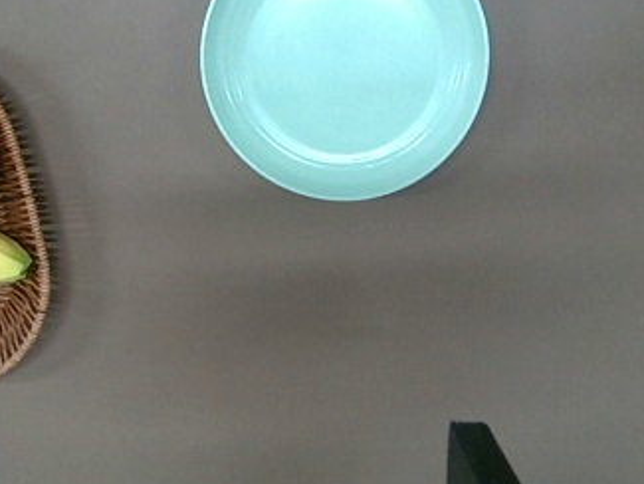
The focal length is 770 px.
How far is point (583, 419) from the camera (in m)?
0.576
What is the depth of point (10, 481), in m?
0.643
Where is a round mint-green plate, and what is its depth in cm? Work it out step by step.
Pixel: (347, 38)
Opposite edges: (201, 55), (488, 55)
Size in pixels = 488 - 201 = 287 px
True size ≈ 19.6 cm
Distance = focal length · true size / size in pixels = 770 · 19.6 / 287 = 52.6 cm
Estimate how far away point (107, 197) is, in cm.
58.8
